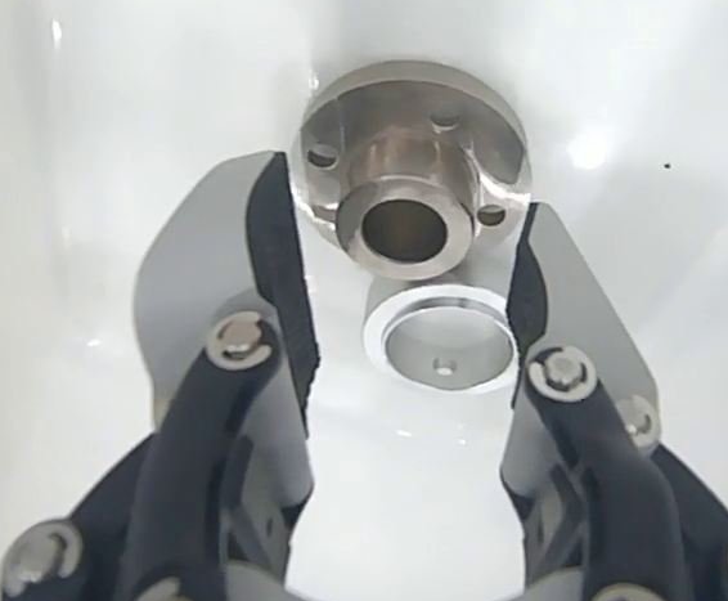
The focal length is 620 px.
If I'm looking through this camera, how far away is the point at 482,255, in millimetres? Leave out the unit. 156
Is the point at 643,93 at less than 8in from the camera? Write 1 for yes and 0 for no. 1
